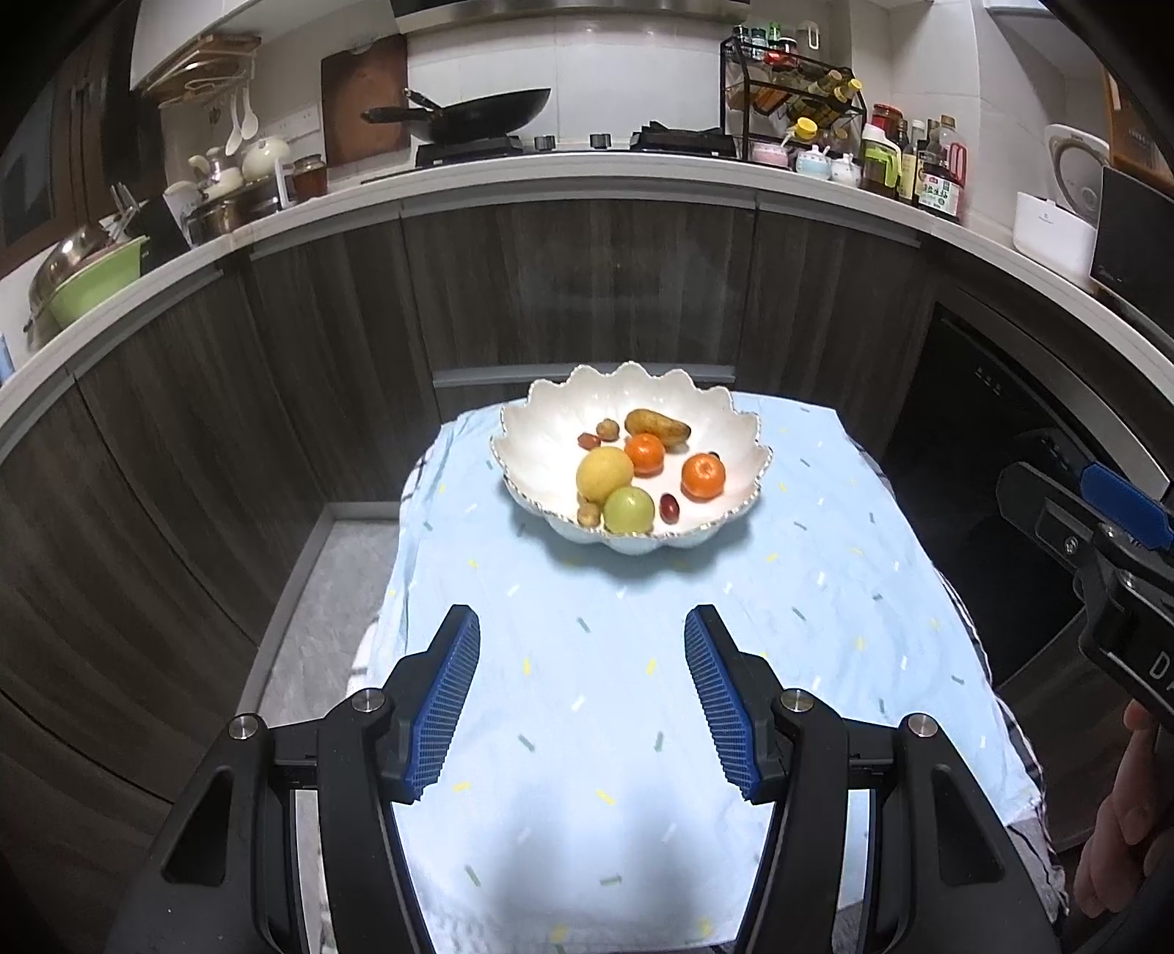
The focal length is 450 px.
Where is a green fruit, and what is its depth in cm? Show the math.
Pixel: (629, 509)
Endpoints: (602, 510), (654, 510)
Apparent size = 654 - 602 = 52 px
Actual size: about 4.7 cm
Depth = focal length * actual size / apparent size = 450 * 4.7 / 52 = 40.7 cm
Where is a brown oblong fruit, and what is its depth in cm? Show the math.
Pixel: (657, 425)
Endpoints: (627, 415), (686, 442)
Apparent size = sqrt((686 - 627)^2 + (442 - 415)^2) = 65 px
Actual size: about 7.4 cm
Depth = focal length * actual size / apparent size = 450 * 7.4 / 65 = 51.2 cm
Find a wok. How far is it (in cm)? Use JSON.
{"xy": [469, 117], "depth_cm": 62.6}
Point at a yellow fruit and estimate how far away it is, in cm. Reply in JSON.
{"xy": [604, 473], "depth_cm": 42.8}
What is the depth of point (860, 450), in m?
0.519
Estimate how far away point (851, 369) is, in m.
0.783
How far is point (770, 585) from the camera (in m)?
0.387
